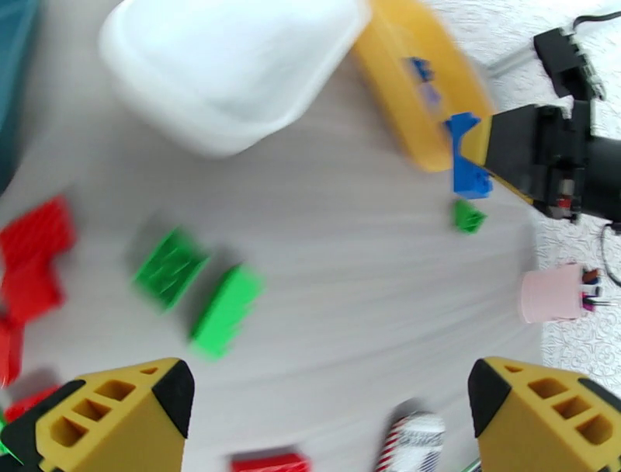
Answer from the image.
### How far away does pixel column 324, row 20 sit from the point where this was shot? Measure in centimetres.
29.9 centimetres

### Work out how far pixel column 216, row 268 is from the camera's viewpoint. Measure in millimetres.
229 millimetres

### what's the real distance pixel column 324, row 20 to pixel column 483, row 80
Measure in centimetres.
46.0 centimetres

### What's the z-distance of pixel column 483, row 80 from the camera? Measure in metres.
0.583 metres

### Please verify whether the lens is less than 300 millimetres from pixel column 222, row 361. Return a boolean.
True

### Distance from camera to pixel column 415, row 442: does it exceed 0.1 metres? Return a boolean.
True

